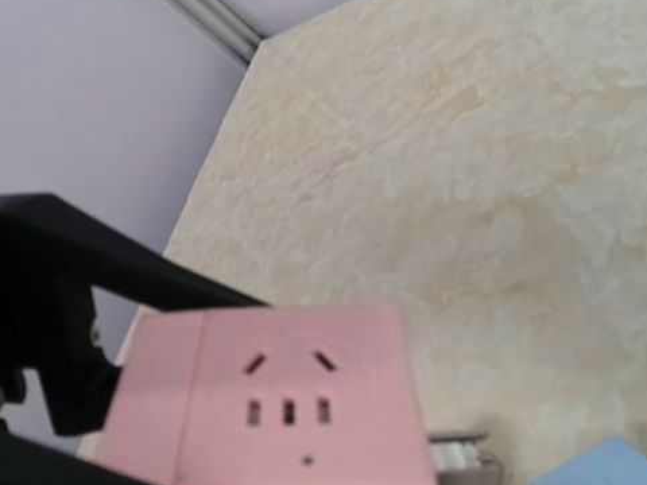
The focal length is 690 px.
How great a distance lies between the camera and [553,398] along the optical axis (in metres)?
0.31

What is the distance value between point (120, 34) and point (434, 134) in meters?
0.41

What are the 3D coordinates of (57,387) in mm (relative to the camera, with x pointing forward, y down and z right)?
(178, 40, -73)

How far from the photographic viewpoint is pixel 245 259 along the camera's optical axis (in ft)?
1.85

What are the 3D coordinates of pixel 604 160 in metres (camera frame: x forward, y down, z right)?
(0.365, -0.045, 0.155)

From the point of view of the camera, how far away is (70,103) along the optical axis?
2.180 feet

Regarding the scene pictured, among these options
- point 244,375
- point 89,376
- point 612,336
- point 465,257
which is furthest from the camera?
point 465,257

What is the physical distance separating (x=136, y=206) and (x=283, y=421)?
615 mm

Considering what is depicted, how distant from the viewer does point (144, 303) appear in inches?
6.29

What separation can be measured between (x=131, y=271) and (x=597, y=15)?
1.263ft

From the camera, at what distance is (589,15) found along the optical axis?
1.417ft

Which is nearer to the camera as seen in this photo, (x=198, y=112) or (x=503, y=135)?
(x=503, y=135)

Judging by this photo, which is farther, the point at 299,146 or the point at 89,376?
the point at 299,146

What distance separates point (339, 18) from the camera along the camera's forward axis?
684mm

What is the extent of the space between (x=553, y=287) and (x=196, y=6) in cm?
57.7

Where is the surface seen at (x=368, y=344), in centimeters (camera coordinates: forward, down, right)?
(13.9, 2.1, 0.9)

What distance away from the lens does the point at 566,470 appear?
0.25 metres

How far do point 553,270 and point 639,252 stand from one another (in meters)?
0.05

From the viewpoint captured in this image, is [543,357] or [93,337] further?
[543,357]

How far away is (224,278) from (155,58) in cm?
30.4

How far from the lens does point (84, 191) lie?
664mm

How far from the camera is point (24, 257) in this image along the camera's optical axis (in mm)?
161

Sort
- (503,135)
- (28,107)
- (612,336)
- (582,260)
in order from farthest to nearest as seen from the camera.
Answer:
(28,107)
(503,135)
(582,260)
(612,336)
